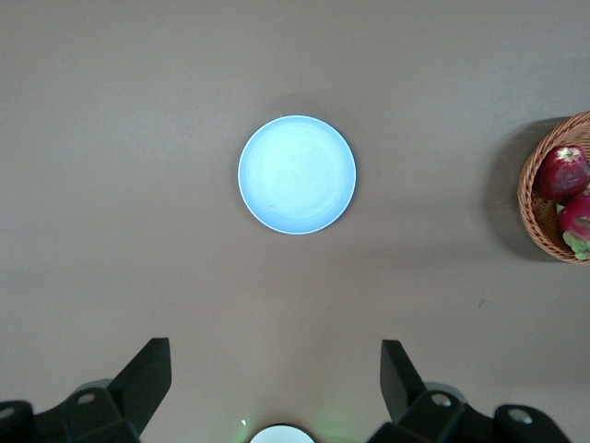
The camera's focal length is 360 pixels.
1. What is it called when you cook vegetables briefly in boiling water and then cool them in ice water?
Blanching
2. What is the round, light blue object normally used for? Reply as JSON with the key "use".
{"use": "serving food"}
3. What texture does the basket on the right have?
The basket has a woven, wicker-like texture.
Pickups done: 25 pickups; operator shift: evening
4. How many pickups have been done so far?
25 pickups
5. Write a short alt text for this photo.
A light blue plate and a basket of dark red produce on a plain pale surface, seen between two black gripper fingers.
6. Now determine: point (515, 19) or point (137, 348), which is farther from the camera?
point (137, 348)
